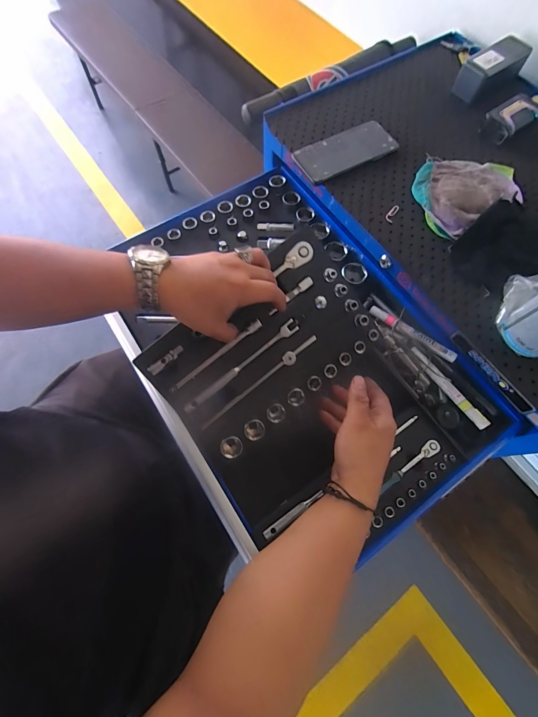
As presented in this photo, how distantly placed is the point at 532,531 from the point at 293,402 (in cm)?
132.3

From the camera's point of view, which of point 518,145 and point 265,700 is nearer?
point 265,700

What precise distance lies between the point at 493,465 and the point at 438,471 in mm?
1153

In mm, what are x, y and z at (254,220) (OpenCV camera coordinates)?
(-25, -248, 569)

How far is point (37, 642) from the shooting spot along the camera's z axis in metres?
0.260

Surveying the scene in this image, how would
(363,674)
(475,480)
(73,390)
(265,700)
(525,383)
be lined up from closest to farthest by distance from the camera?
1. (265,700)
2. (525,383)
3. (73,390)
4. (363,674)
5. (475,480)

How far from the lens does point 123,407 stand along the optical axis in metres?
0.494

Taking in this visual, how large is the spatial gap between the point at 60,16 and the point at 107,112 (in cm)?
45.0

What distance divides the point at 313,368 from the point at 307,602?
256 millimetres

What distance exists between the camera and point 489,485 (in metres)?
1.271

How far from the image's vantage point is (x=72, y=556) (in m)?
0.319

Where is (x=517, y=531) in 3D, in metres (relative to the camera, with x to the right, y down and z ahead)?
(0.940, 0.656, 1.163)

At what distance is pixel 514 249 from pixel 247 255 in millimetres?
381

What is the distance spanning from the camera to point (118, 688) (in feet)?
1.012

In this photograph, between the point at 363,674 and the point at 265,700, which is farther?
the point at 363,674

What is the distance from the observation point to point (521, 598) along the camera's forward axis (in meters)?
1.057

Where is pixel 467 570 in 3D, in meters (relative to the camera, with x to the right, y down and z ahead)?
(0.747, 0.799, 1.162)

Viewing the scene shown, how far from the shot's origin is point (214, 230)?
1.813 feet

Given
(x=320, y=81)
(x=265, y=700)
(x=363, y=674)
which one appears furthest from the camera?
(x=363, y=674)

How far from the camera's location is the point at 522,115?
20.23 inches

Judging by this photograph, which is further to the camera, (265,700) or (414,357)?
(414,357)

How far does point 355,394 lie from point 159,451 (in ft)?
0.979

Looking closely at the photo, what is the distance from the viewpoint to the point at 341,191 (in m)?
0.489
